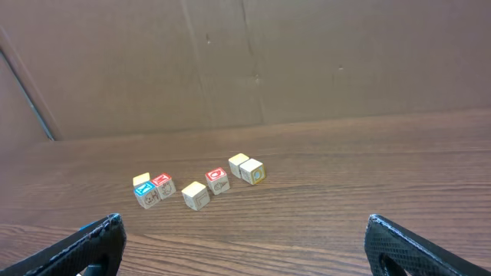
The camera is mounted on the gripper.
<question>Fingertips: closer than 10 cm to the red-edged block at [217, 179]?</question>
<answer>no</answer>
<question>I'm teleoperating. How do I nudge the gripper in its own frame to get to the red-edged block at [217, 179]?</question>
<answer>4.5 cm to the left; 16.6 cm down; 27.6 cm forward</answer>
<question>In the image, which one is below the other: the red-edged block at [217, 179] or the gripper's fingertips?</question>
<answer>the gripper's fingertips</answer>
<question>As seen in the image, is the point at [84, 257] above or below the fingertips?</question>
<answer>below</answer>
